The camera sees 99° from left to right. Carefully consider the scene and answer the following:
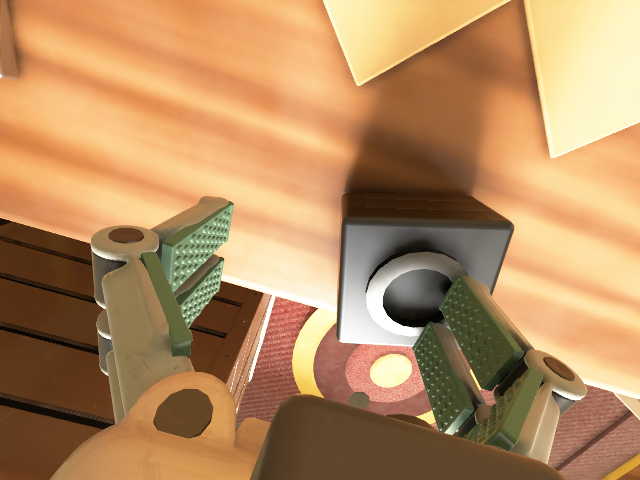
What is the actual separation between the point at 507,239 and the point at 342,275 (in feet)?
0.258

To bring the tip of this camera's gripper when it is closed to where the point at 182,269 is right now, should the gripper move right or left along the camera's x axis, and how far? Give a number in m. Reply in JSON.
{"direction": "left", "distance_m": 0.052}

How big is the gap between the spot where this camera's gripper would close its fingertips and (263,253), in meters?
0.075

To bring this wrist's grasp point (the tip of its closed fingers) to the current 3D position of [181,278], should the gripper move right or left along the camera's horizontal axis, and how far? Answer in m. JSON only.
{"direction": "left", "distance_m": 0.053}

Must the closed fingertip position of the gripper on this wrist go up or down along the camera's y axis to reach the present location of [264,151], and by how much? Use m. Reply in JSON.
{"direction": "up", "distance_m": 0.075}

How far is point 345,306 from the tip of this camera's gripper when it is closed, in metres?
0.022

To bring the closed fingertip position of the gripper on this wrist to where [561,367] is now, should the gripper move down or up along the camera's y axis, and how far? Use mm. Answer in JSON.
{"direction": "down", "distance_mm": 17}

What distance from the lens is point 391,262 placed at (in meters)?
0.130

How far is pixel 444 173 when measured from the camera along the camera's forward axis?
162mm

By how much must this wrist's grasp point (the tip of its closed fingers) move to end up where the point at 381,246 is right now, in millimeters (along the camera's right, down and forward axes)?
(24, -19, -3)

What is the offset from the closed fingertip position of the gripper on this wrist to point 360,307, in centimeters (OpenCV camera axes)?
(1.6, 1.5, 1.4)

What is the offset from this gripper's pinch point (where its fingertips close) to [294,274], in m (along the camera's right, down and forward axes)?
(-0.024, 0.003, 0.064)

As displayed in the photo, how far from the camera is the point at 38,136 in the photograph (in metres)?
0.168

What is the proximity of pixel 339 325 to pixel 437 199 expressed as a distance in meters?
0.091

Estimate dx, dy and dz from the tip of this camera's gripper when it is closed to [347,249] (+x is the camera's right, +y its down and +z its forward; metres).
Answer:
(0.008, -0.017, -0.001)

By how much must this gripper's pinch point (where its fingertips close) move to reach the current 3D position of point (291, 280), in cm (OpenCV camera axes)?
(-2.7, 0.8, 6.6)

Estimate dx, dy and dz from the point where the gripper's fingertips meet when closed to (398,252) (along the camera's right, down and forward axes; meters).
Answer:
(0.032, -0.016, -0.002)

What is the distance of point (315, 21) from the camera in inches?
5.32

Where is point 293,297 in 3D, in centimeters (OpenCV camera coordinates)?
(-2.0, 4.4, 20.9)

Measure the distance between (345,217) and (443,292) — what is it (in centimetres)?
6.4
